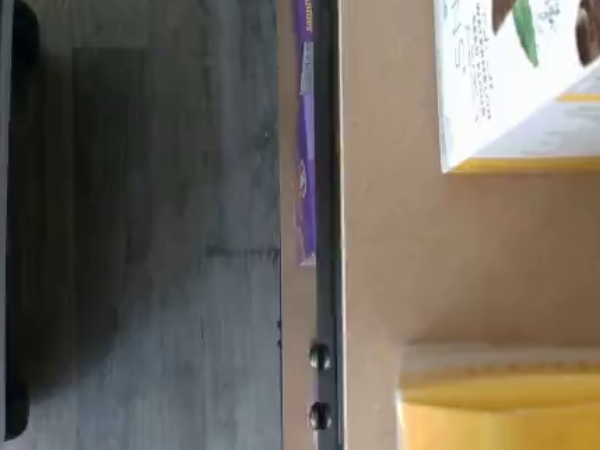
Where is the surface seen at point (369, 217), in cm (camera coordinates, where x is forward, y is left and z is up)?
(25.0, -2.1, 0.2)

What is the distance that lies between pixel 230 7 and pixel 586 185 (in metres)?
0.81

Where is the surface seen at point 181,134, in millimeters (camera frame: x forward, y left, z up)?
(985, 138, 105)

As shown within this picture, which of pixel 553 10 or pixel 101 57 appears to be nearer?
pixel 553 10

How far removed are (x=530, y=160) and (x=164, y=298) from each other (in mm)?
773

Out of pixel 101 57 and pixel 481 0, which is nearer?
pixel 481 0

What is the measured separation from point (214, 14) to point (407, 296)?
0.81 m

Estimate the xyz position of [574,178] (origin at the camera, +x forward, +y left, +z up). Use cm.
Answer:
(25.4, -8.4, 1.4)

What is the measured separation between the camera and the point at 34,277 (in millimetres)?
959

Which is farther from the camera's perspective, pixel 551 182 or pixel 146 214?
pixel 146 214

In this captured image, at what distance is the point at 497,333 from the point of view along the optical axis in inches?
9.77

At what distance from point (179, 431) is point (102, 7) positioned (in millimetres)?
494

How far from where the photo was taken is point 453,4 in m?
0.22

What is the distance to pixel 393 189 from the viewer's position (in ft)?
0.82

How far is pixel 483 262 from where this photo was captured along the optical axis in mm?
250

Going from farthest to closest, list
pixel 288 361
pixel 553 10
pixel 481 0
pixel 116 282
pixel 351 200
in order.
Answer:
pixel 116 282
pixel 288 361
pixel 351 200
pixel 481 0
pixel 553 10

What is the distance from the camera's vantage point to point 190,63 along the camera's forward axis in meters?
0.99

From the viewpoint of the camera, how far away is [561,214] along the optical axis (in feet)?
0.83

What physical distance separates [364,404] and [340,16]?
0.384 ft

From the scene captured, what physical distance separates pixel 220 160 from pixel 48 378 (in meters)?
0.31

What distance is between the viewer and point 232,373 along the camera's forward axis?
3.148ft

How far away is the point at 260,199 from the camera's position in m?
0.98

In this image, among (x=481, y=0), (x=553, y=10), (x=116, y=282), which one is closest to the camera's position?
(x=553, y=10)
